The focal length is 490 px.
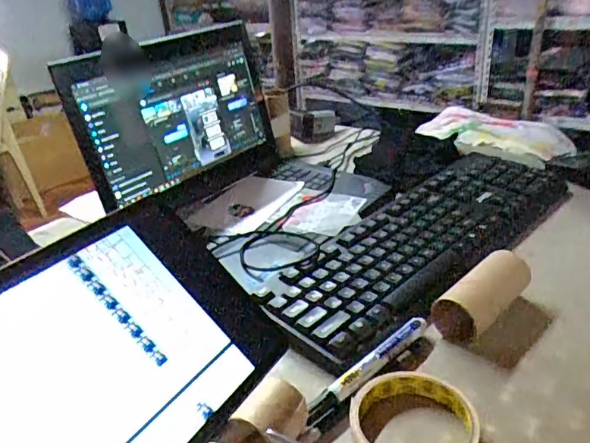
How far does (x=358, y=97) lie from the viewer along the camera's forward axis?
105.41 inches

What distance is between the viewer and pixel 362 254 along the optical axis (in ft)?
1.667

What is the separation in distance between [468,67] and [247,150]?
2.346 metres

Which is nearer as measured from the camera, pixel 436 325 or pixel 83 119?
pixel 436 325

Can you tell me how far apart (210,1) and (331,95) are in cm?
80.5

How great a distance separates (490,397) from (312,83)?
2.392m

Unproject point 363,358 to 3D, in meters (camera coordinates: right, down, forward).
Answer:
(0.055, 0.110, 0.393)

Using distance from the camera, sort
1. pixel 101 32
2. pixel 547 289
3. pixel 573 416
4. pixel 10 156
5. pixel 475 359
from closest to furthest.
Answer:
1. pixel 573 416
2. pixel 475 359
3. pixel 547 289
4. pixel 10 156
5. pixel 101 32

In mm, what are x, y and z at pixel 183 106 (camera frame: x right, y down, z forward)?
(-144, -148, 632)

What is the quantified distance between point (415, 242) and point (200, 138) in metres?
0.322

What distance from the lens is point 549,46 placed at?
6.725 ft

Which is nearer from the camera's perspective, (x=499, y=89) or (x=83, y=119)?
(x=83, y=119)

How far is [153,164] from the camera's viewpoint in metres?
0.622

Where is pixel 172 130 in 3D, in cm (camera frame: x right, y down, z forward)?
(-15.7, -11.7, 62.8)

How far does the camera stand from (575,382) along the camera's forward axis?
37.7 centimetres

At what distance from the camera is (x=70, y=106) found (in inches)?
21.23

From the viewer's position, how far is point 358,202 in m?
0.644

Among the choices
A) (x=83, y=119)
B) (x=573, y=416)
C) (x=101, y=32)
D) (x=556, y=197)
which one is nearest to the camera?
(x=573, y=416)

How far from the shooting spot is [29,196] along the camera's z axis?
7.061 ft

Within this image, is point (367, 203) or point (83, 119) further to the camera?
point (367, 203)

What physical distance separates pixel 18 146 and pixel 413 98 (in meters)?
1.950

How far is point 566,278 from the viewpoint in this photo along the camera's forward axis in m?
0.482

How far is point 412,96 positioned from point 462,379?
2.459 metres
